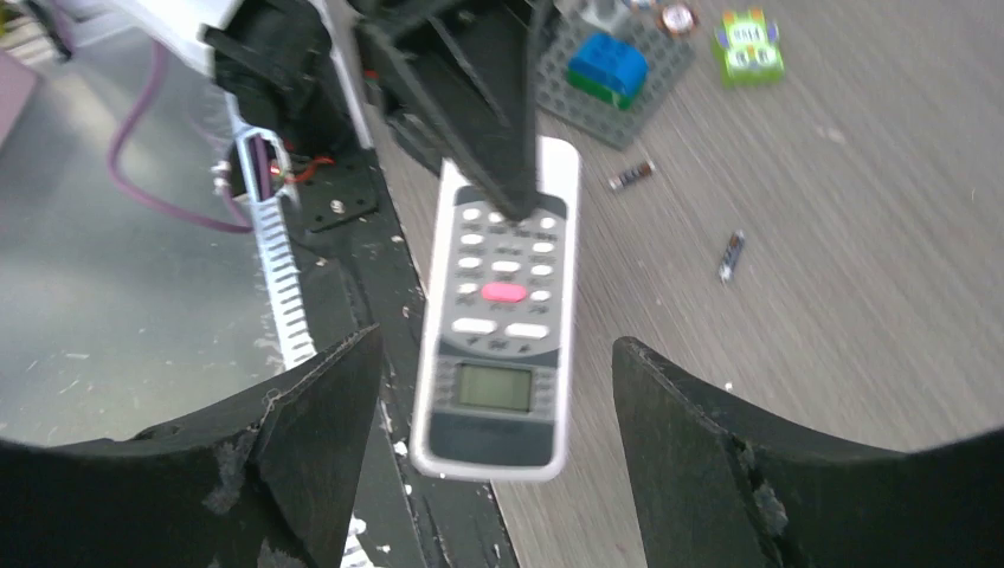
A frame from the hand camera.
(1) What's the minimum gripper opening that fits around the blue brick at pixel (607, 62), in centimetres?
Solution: about 3.7 centimetres
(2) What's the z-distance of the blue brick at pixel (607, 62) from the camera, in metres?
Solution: about 0.423 metres
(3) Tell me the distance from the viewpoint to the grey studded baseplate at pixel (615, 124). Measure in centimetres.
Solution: about 45.0 centimetres
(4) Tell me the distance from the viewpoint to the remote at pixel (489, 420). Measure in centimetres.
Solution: about 17.3 centimetres
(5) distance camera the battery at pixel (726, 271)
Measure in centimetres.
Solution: about 39.7 centimetres
